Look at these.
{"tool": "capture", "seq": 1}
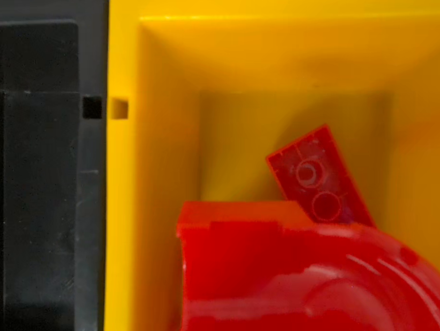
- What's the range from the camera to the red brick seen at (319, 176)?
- 145 millimetres
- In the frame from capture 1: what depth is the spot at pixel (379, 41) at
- 106 millimetres
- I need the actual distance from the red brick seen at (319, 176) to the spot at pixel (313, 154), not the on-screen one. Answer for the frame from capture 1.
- 10 millimetres
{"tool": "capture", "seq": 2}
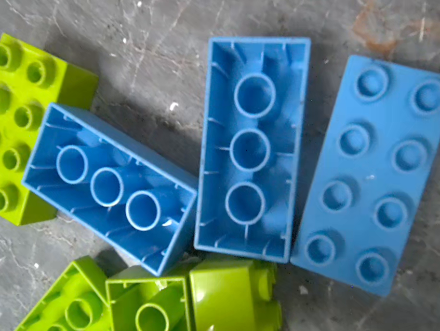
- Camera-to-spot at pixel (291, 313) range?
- 121 millimetres
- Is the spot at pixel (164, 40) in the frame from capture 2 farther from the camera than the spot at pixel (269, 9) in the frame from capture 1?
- yes
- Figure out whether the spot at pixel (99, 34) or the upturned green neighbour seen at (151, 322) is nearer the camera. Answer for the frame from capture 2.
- the upturned green neighbour seen at (151, 322)
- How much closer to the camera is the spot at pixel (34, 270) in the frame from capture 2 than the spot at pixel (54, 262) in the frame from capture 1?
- 40 millimetres
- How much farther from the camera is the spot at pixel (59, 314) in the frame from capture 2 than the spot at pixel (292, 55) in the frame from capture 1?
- 21 millimetres
